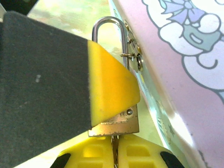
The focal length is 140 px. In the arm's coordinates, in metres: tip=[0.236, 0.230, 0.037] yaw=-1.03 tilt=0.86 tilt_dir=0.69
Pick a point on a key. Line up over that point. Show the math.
Key: at (114, 142)
Where the gripper would land: (115, 137)
Gap right in the image: about 0.002 m
Gap up in the image: about -0.004 m
Image right, in the arm's axes = (cos(yaw), sin(yaw)) = (cos(-1.03), sin(-1.03)) = (0.515, -0.857)
Image up, in the arm's axes = (-sin(yaw), cos(yaw)) = (0.857, 0.515)
Move = gap right * image right + gap up * image up = 0.002 * (0.515, -0.857) + (-0.004) * (0.857, 0.515) = (-0.002, -0.004) m
New position = tip + move = (0.236, 0.230) + (-0.002, -0.004) = (0.234, 0.226) m
Length of the move = sqrt((-0.002)^2 + (-0.004)^2) = 0.004 m
Lined up to begin with (within 0.02 m)? 0.004 < 0.02, so yes
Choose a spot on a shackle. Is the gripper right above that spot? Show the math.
Shackle: at (108, 21)
Where the gripper would land: (115, 137)
Gap right in the image: about 0.003 m
Gap up in the image: about 0.074 m
Image right, in the arm's axes = (cos(yaw), sin(yaw)) = (cos(-1.03), sin(-1.03)) = (0.515, -0.857)
Image up, in the arm's axes = (-sin(yaw), cos(yaw)) = (0.857, 0.515)
Move = gap right * image right + gap up * image up = 0.003 * (0.515, -0.857) + 0.074 * (0.857, 0.515) = (0.065, 0.036) m
New position = tip + move = (0.236, 0.230) + (0.065, 0.036) = (0.301, 0.266) m
Length of the move = sqrt(0.065^2 + 0.036^2) = 0.074 m
Lined up (within 0.02 m)? 0.074 >= 0.02, so no
